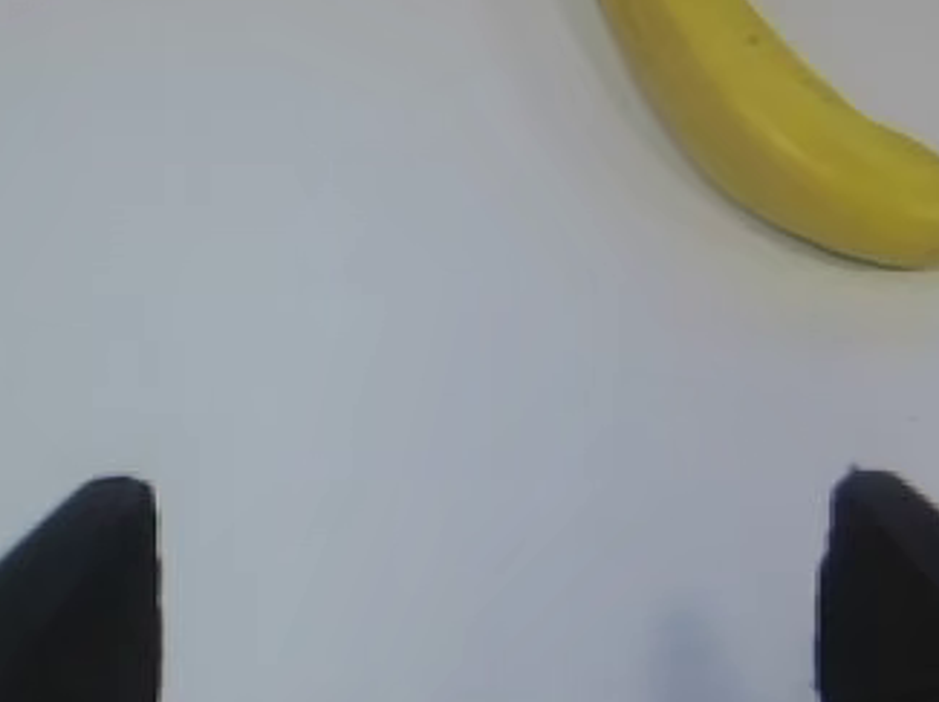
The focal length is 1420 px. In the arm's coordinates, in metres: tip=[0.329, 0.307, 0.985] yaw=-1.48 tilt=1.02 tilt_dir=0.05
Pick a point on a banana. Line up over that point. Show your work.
Banana: at (767, 76)
Where the gripper would land: below the image
Offset right in the image ≈ 0.092 m
Offset up in the image ≈ 0.218 m
Image right, in the arm's axes = (cos(yaw), sin(yaw)) = (cos(-1.48), sin(-1.48)) = (0.091, -0.996)
Image up, in the arm's axes = (-sin(yaw), cos(yaw)) = (0.996, 0.091)
Move = offset right · image right + offset up · image up = 0.092 · (0.091, -0.996) + 0.218 · (0.996, 0.091) = (0.225, -0.072) m
Goal = tip + move = (0.329, 0.307) + (0.225, -0.072) = (0.554, 0.235) m
Distance to move = √(0.225² + (-0.072)²) = 0.236 m
Already lined up (within 0.02 m)? 0.236 ≥ 0.02, so no
